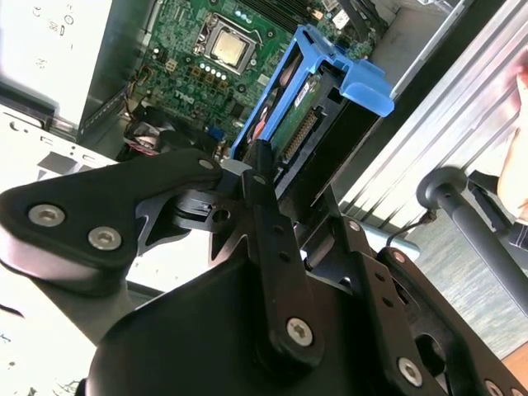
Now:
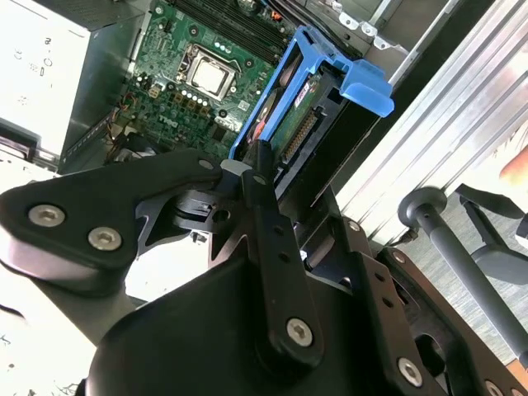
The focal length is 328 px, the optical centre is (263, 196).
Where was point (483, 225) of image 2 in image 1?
[493, 210]
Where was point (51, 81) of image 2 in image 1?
[72, 41]
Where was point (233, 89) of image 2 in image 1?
[253, 62]
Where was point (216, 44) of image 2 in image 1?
[237, 13]
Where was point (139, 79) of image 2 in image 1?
[156, 51]
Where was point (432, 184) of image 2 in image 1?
[453, 163]
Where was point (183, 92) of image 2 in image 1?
[201, 65]
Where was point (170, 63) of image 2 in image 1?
[188, 34]
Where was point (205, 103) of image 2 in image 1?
[224, 77]
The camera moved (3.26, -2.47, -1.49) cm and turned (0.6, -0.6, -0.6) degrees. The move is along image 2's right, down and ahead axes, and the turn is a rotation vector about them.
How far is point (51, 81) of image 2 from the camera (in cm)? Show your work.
Same point in image 1: (72, 41)
Lens distortion: small
Corrected for the turn = (72, 41) rotated by (-0.6, 0.6, 0.6) degrees = (79, 44)
Shift in y = 44 − 81 = -37 px
Pixels from centre = 44 − 196 = -152 px
Depth = (focal length × move down − pixels from centre × move ahead) ÷ shift = (328 × (-2.47) − (-152) × (-1.49)) ÷ (-37) = (-810.16 − 226.48) ÷ (-37) = -1036.64 ÷ (-37) = 28.0 cm
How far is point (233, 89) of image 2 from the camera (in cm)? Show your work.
Same point in image 1: (253, 62)
Lens distortion: small
Corrected for the turn = (253, 62) rotated by (-0.6, 0.6, 0.6) degrees = (258, 66)
Shift in x = 258 − 233 = 25 px
Pixels from centre = 258 − 263 = -5 px
Depth = (focal length × move right − pixels from centre × move ahead) ÷ shift = (328 × 3.26 − (-5) × (-1.49)) ÷ 25 = (1069.28 − 7.45) ÷ 25 = 1061.83 ÷ 25 = 42.5 cm
